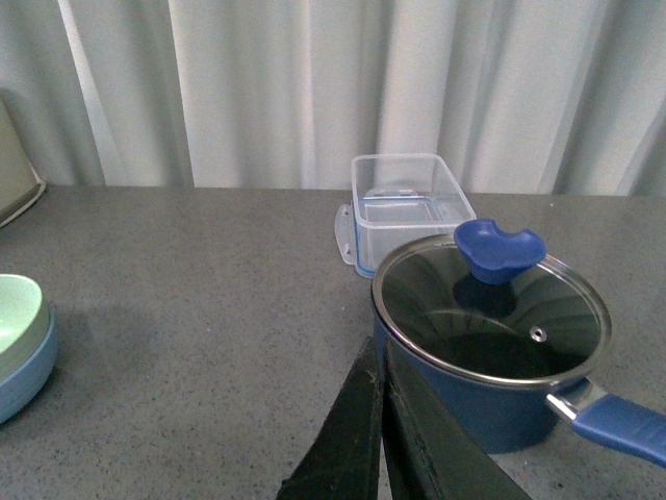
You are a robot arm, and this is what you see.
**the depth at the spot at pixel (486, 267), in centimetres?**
Relative to the camera, the spot at pixel (486, 267) sits at a depth of 27.0 centimetres.

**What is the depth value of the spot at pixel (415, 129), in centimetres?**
The z-distance from the camera to the spot at pixel (415, 129) is 61.4 centimetres.

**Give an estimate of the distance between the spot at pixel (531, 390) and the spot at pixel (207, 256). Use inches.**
The segment joining the spot at pixel (531, 390) and the spot at pixel (207, 256) has a length of 15.4 inches.

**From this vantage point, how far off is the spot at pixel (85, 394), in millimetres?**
In this image, the depth of the spot at pixel (85, 394) is roughly 336 millimetres.

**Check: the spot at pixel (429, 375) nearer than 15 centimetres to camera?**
no

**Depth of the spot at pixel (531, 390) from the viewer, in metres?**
The distance between the lens and the spot at pixel (531, 390) is 0.239 metres.

